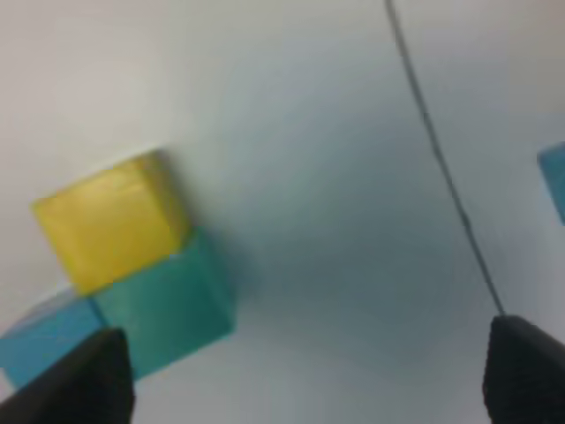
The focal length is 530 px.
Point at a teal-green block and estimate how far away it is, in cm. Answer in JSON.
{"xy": [173, 306], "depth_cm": 20.0}
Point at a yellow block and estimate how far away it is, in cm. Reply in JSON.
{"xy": [120, 220], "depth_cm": 19.3}
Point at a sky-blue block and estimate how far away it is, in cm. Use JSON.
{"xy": [56, 326], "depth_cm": 19.6}
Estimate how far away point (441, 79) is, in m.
0.234
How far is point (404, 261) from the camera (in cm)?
24.7
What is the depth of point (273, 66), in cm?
22.7
